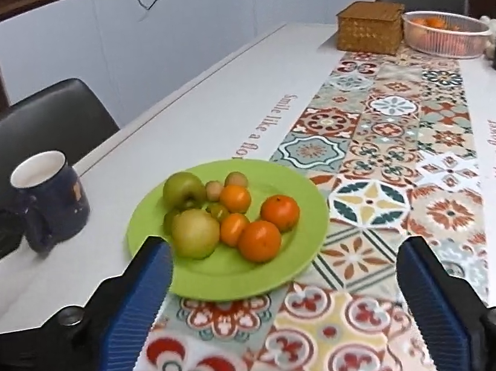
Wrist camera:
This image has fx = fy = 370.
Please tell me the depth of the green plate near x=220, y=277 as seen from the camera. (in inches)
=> Roughly 13 in.
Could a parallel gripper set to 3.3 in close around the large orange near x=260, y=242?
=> Yes.
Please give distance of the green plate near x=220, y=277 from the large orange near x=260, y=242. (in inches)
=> My estimate is 2 in.
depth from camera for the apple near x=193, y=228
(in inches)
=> 14 in.
